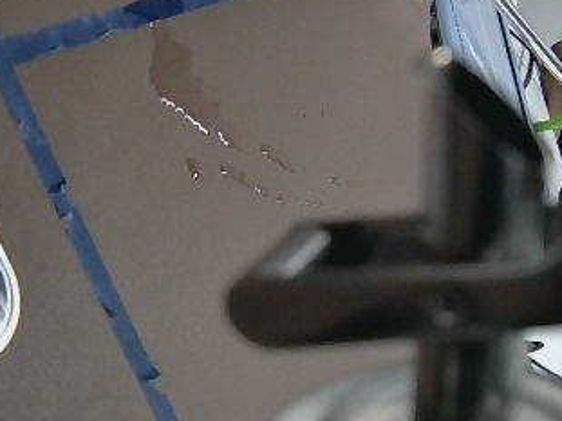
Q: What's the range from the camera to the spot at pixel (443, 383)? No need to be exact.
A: Roughly 0.13 meters.
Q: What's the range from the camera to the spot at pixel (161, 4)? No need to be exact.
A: Roughly 0.38 meters.
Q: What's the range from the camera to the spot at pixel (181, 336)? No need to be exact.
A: Roughly 0.35 meters.
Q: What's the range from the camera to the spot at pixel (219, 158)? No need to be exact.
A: Roughly 0.40 meters.
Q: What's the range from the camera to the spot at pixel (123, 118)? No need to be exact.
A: Roughly 0.35 meters.
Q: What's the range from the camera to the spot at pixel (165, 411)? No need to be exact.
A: Roughly 0.33 meters.
